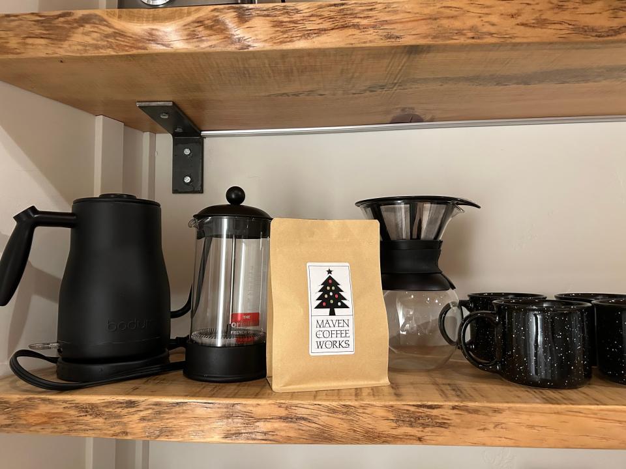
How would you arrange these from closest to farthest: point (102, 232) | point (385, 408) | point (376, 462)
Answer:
point (385, 408)
point (102, 232)
point (376, 462)

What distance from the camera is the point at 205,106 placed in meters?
0.80

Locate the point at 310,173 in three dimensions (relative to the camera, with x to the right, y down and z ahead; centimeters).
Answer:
(0, -12, 92)

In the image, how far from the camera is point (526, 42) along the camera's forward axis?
0.55 m

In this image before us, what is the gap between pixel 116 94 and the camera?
0.74m

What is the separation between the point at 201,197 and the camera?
941 mm

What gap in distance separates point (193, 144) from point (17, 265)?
1.44ft

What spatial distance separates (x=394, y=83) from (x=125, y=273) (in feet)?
1.59

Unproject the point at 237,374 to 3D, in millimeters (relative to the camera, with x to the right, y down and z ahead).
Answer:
(-104, 195, 630)

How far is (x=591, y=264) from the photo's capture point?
87cm

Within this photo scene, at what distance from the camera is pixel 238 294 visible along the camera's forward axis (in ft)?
2.26

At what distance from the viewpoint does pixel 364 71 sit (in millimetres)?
645

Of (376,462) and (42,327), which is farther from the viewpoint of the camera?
(376,462)

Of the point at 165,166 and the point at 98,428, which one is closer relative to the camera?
the point at 98,428

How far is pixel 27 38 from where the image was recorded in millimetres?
583

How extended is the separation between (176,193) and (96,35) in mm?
403

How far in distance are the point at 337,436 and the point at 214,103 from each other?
1.84 feet

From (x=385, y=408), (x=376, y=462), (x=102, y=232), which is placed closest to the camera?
(x=385, y=408)

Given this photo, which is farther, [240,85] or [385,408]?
[240,85]

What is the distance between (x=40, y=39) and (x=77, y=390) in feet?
1.48

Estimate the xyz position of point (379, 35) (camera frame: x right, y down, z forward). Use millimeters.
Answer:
(81, -242, 551)

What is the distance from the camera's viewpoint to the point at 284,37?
0.56 m

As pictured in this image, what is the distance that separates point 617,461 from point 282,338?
0.72 m
